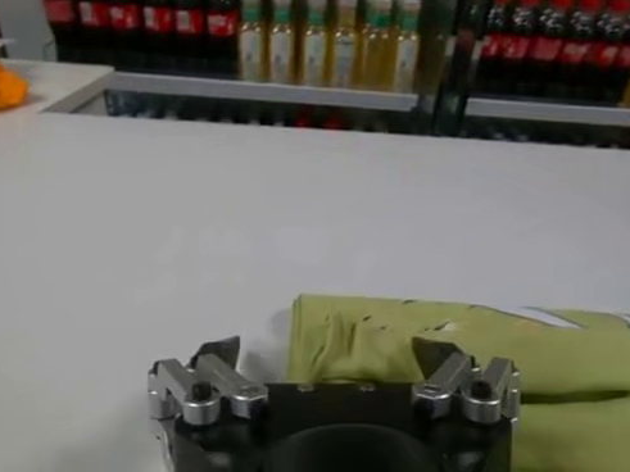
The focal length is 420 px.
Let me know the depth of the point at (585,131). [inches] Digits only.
50.6
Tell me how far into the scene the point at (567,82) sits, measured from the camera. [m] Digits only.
1.050
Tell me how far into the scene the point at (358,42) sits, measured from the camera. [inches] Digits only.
38.6
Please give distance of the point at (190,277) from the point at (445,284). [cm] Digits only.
18.0
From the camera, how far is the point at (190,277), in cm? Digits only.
28.5
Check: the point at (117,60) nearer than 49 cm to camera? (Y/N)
N
